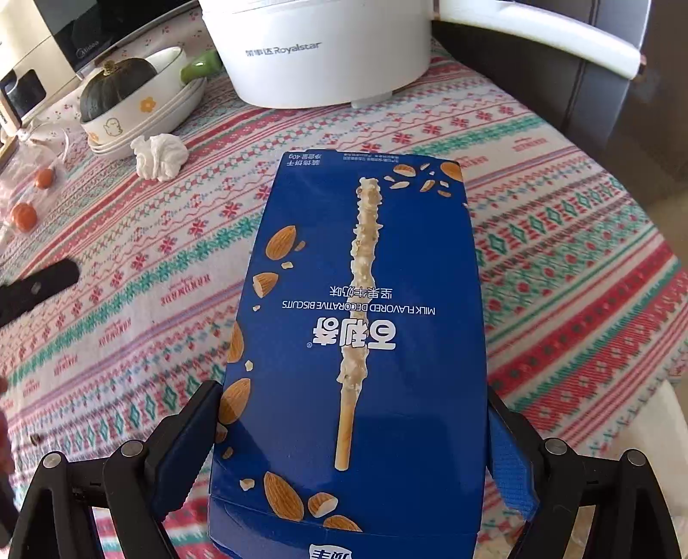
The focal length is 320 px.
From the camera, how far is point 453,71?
27.8 cm

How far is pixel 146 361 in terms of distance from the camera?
0.575 ft

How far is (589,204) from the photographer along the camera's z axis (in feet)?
0.58

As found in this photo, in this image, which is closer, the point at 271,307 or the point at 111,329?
the point at 271,307

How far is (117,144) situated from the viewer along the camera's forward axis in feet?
0.84

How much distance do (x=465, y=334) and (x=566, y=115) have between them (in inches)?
16.34

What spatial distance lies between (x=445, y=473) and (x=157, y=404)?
0.17 meters

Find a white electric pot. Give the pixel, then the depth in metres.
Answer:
[318, 51], 0.196 metres

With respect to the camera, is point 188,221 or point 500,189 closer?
point 500,189

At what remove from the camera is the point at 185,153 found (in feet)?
0.83

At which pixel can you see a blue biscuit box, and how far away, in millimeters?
(356,323), 91 millimeters

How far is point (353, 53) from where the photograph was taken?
0.20 m

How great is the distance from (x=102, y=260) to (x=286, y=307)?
245mm

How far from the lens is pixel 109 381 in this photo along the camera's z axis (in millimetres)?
175

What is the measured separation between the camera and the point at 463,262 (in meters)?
0.10

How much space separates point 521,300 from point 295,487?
5.78 inches

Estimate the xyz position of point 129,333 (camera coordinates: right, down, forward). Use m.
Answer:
(-0.153, 0.031, 0.188)

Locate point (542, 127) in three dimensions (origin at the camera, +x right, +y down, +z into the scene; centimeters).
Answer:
(17.5, -14.4, 22.0)

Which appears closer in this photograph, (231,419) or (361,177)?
(231,419)

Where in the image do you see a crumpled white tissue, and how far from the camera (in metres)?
(158, 156), 0.239 metres
